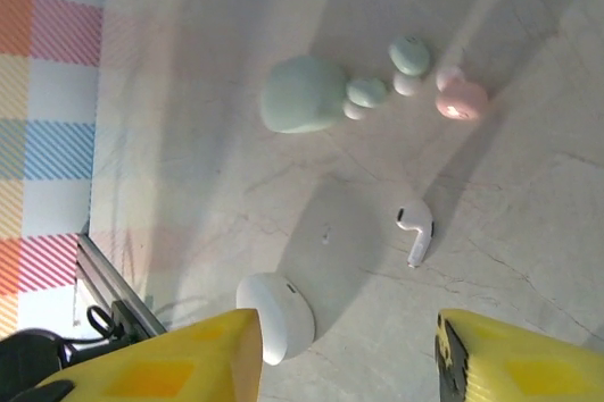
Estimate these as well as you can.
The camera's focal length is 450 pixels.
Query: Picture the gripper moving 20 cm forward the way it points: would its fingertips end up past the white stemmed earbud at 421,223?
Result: yes
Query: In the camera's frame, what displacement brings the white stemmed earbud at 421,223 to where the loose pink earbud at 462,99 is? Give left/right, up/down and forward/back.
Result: 1.3 cm right / 5.4 cm up / 2.3 cm back
